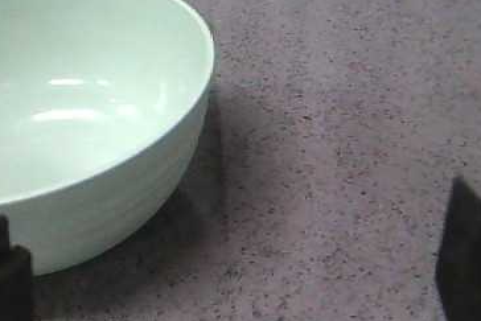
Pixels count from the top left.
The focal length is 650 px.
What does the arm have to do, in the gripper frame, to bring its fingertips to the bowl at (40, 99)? left: 11.6 centimeters, down: 8.6 centimeters, forward: 28.2 centimeters
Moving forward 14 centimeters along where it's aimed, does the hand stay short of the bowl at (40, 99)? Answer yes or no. yes
